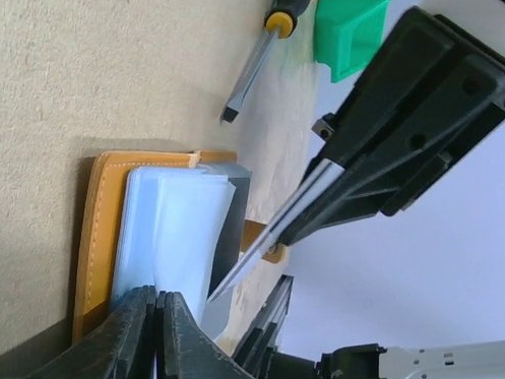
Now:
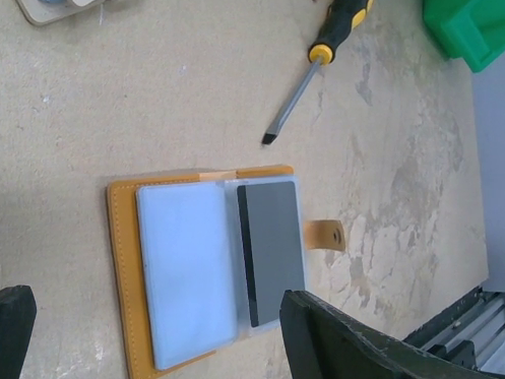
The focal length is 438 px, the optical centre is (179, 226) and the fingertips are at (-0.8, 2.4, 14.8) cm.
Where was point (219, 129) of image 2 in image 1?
[197, 90]
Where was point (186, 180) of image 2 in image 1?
[177, 162]
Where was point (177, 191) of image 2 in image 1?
[186, 183]
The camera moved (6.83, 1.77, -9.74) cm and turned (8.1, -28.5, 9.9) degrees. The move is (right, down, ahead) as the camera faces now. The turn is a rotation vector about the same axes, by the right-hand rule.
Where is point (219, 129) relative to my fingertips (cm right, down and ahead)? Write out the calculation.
In image 1: (197, 90)
Lens distortion: small
Without the rotation = (197, 90) rotated by (-8.1, 28.5, -9.9) degrees = (411, 120)
Shift in x = 411 - 219 = 192 px
Pixels from centre = 411 - 179 = 232 px
Depth = (focal length * move right - pixels from centre * move ahead) / shift = (438 * 6.83 - 232 * (-9.74)) / 192 = (2991.54 - (-2259.68)) / 192 = 5251.22 / 192 = 27.4 cm
Right of the camera = (x - centre x) * depth / focal length = (219 - 179) * 27.4 / 438 = 2.5 cm
Down from the camera = (y - centre y) * depth / focal length = (129 - 226) * 27.4 / 438 = -6.1 cm
From the fingertips = (right, down, depth) - fingertips = (2.5, -6.1, 27.4) - (-0.8, 2.4, 14.8) = (3.3, -8.5, 12.6) cm
Between the fingers? no
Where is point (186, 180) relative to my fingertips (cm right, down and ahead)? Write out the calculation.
In image 1: (177, 162)
Lens distortion: small
Without the rotation = (177, 162) rotated by (-8.1, 28.5, -9.9) degrees = (405, 202)
Shift in x = 405 - 186 = 219 px
Pixels from centre = 405 - 179 = 226 px
Depth = (focal length * move right - pixels from centre * move ahead) / shift = (438 * 6.83 - 226 * (-9.74)) / 219 = (2991.54 - (-2201.24)) / 219 = 5192.78 / 219 = 23.7 cm
Right of the camera = (x - centre x) * depth / focal length = (186 - 179) * 23.7 / 438 = 0.4 cm
Down from the camera = (y - centre y) * depth / focal length = (180 - 226) * 23.7 / 438 = -2.5 cm
From the fingertips = (right, down, depth) - fingertips = (0.4, -2.5, 23.7) - (-0.8, 2.4, 14.8) = (1.2, -4.9, 8.9) cm
Between the fingers? no
